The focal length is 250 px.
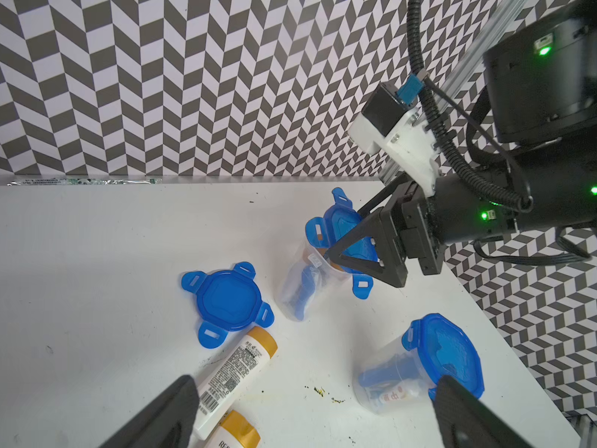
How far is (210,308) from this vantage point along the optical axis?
0.32m

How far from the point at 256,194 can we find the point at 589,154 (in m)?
0.44

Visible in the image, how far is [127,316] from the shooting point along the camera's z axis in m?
0.29

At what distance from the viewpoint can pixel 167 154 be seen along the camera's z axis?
1.439 ft

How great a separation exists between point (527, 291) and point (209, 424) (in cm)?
70.7

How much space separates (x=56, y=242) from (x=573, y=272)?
891 millimetres

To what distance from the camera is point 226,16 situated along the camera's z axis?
351 millimetres

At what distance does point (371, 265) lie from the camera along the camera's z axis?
0.23 metres

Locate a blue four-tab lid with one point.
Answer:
[344,228]

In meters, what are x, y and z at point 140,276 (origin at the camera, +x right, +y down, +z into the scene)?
(-0.203, 0.065, 0.324)

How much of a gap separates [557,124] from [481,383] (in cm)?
23.8

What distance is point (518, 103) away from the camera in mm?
158

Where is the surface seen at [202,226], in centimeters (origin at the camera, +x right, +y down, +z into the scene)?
(-15.3, 0.6, 41.0)

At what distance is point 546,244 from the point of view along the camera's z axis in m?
0.53

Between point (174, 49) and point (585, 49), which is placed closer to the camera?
point (585, 49)

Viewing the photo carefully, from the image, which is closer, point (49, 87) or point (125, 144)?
point (49, 87)

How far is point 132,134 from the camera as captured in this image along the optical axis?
0.39 m

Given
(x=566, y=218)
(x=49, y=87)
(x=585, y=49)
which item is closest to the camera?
(x=585, y=49)
